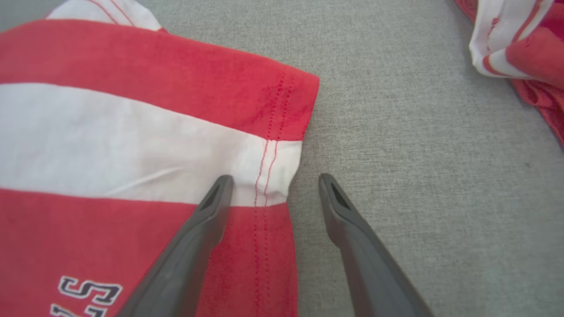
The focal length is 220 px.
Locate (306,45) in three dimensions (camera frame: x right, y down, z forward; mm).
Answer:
(16, -89, 147)

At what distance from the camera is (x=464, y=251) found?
0.100 metres

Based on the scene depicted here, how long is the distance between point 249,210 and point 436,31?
0.174m

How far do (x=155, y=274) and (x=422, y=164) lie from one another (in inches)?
5.02

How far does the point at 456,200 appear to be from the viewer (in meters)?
0.107

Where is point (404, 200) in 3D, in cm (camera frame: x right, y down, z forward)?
(6.2, 1.3, 10.9)

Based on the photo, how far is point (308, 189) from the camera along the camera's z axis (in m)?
0.114

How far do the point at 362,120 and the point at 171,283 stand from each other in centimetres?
11.8

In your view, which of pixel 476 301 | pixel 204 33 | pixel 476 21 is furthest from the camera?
pixel 204 33

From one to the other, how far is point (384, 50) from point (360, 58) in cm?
1.8

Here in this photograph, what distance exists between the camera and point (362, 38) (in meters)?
0.146

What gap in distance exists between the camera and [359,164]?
11.6 centimetres

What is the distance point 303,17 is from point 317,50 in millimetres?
37

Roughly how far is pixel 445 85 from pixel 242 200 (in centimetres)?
13.8

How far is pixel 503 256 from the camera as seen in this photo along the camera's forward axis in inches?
3.83

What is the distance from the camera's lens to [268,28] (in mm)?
157

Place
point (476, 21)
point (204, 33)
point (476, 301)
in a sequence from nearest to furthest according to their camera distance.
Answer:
point (476, 301) → point (476, 21) → point (204, 33)

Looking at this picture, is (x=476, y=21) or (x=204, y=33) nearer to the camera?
(x=476, y=21)

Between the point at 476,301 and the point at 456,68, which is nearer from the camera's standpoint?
the point at 476,301

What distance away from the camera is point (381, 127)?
0.399 feet

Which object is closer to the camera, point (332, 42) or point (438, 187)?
point (438, 187)

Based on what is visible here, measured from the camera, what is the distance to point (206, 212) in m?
0.084

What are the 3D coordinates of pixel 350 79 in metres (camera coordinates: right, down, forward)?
(0.043, -0.060, 0.134)
